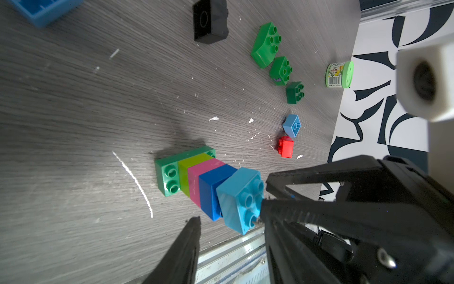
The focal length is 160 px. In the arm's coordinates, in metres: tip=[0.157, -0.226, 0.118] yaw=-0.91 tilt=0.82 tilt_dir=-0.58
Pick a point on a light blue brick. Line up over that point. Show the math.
Light blue brick: at (292, 124)
Going straight down, the gripper lands at: (169, 178)
Gap right in the picture ≈ 0.244 m
Gap up in the picture ≈ 0.021 m
Picture right, in the arm's axes = (cos(yaw), sin(yaw)) = (cos(-0.91), sin(-0.91)) = (0.614, -0.790)
Picture up, in the arm's axes = (-sin(yaw), cos(yaw)) = (0.790, 0.614)
Move = gap right · picture right + gap up · picture up = 0.244 · (0.614, -0.790) + 0.021 · (0.790, 0.614) = (0.166, -0.180) m
Goal = tip + move = (0.157, -0.226) + (0.166, -0.180) = (0.323, -0.406) m
Distance to move = √(0.166² + (-0.180)²) = 0.245 m
Already lined up (within 0.02 m)? 0.245 ≥ 0.02, so no
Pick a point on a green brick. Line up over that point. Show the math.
Green brick: at (268, 39)
Going straight down, the gripper lands at: (169, 178)
Gap right in the picture ≈ 0.151 m
Gap up in the picture ≈ 0.142 m
Picture right, in the arm's axes = (cos(yaw), sin(yaw)) = (cos(-0.91), sin(-0.91)) = (0.614, -0.790)
Picture up, in the arm's axes = (-sin(yaw), cos(yaw)) = (0.790, 0.614)
Move = gap right · picture right + gap up · picture up = 0.151 · (0.614, -0.790) + 0.142 · (0.790, 0.614) = (0.205, -0.032) m
Goal = tip + move = (0.157, -0.226) + (0.205, -0.032) = (0.362, -0.258) m
Distance to move = √(0.205² + (-0.032)²) = 0.207 m
Already lined up (within 0.02 m)? 0.207 ≥ 0.02, so no
